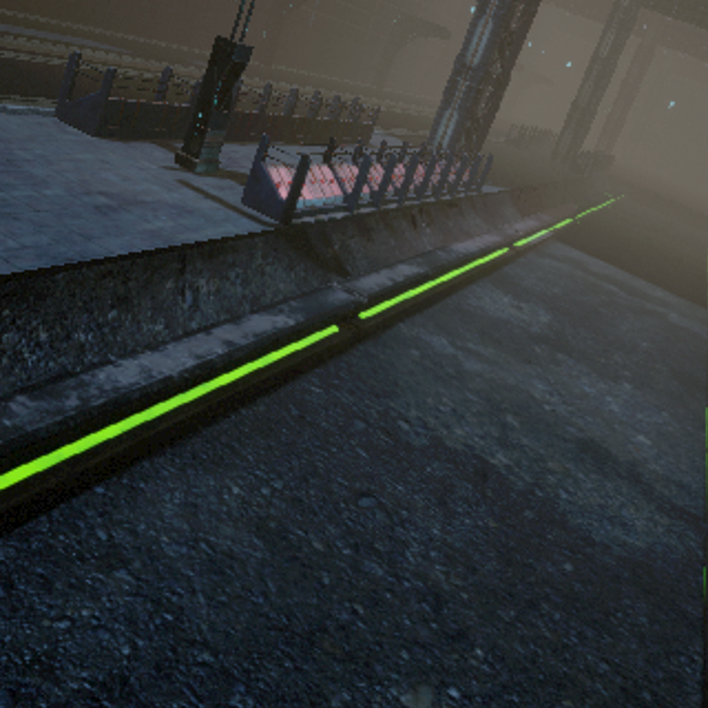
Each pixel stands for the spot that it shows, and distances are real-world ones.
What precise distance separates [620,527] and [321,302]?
204 inches

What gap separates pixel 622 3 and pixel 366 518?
37150 millimetres

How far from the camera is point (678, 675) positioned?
731 centimetres

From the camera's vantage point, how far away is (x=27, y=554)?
6.48 metres

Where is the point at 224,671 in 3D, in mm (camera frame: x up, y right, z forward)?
(-2279, -879, 6045)

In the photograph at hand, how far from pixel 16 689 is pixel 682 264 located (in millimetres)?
29383

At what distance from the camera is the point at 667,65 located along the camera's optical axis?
6396 centimetres

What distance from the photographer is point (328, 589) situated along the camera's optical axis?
7.02m

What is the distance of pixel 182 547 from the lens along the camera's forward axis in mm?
6982

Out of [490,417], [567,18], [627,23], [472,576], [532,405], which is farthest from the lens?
[567,18]

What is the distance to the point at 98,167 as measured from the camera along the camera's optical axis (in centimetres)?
1182

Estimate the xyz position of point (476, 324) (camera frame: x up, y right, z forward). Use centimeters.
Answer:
(65, 254, 1424)

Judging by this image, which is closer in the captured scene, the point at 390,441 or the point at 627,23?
the point at 390,441

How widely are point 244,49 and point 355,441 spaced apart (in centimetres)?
744

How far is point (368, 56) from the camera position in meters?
40.8

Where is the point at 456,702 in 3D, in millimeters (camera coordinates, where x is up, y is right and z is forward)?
(-2775, 914, 6351)

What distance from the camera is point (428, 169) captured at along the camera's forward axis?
1686cm

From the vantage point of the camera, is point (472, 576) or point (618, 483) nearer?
point (472, 576)

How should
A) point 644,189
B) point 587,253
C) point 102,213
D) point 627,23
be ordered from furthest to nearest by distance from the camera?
point 644,189 > point 627,23 > point 587,253 > point 102,213

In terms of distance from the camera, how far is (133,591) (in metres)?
6.45

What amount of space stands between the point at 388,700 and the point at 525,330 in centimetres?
978

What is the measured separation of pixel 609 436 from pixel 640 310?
9254 millimetres

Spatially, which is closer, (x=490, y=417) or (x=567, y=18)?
(x=490, y=417)
